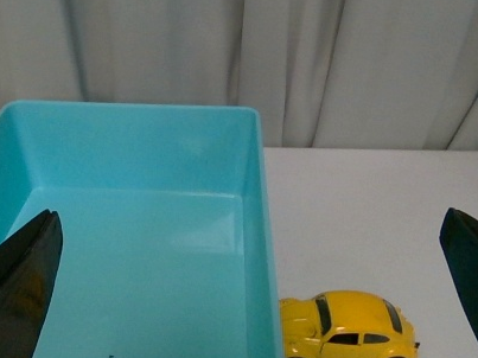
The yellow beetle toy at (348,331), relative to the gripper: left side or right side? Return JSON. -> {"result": "right"}
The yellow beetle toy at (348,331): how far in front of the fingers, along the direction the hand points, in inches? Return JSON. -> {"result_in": 5.0}
